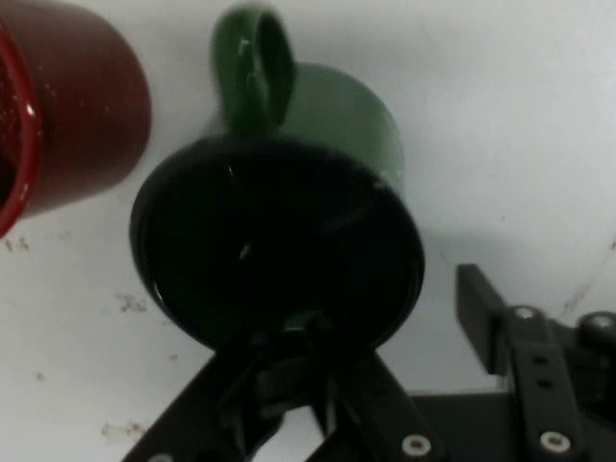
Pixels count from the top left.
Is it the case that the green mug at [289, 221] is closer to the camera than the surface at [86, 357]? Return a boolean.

True

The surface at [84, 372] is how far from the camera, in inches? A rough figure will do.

12 inches.

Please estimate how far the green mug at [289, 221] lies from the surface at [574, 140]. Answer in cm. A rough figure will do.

11 centimeters.

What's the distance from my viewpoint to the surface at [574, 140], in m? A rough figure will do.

0.23 meters.

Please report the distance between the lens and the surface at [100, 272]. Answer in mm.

278 millimeters.

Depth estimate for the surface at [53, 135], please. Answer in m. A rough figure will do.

0.18 meters.

